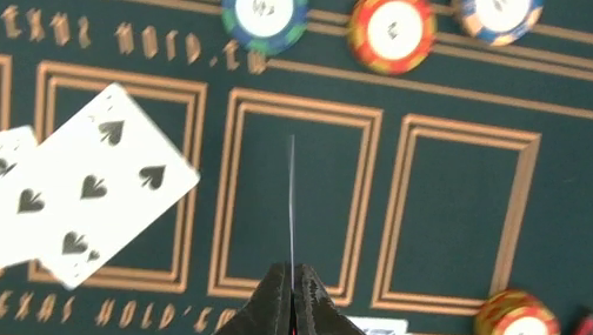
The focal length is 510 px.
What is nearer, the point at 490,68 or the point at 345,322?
the point at 345,322

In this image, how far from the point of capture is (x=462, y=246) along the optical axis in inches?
11.30

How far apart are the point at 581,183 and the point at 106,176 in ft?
0.859

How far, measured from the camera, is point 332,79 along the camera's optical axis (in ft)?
0.873

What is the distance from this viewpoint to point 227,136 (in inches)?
10.32

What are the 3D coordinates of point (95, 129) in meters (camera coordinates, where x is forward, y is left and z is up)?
(0.253, 0.098, 0.018)

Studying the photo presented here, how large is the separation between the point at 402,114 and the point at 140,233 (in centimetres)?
15.0

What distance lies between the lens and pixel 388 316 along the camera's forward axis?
286 millimetres

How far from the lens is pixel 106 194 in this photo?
25.7 centimetres

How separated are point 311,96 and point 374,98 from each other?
33mm

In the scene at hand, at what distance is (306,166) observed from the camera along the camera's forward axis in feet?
0.884

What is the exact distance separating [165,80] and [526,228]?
0.215 meters

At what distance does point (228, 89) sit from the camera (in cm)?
26.0

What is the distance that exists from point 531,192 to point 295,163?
13.6 centimetres

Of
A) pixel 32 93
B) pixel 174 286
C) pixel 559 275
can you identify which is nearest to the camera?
pixel 32 93

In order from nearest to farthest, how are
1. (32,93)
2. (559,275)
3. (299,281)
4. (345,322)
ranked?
1. (345,322)
2. (299,281)
3. (32,93)
4. (559,275)

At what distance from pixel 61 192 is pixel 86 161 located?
0.020 metres

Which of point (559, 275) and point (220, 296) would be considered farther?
point (559, 275)

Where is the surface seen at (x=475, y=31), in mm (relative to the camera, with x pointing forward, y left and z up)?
(256, -88, 66)

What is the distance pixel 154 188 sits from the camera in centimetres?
26.0

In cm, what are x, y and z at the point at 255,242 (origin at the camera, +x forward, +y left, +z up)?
(27.1, 2.2, -4.0)

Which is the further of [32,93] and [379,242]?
[379,242]

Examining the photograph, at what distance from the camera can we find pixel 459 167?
281mm
